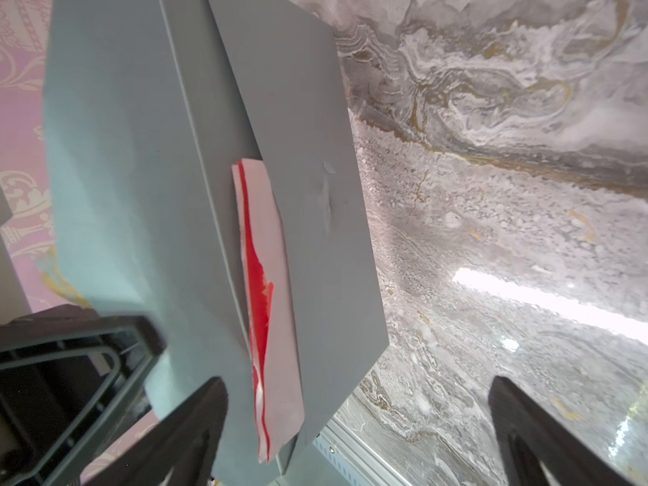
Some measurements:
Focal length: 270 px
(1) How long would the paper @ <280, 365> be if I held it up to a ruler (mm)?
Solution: It measures roughly 115 millimeters.
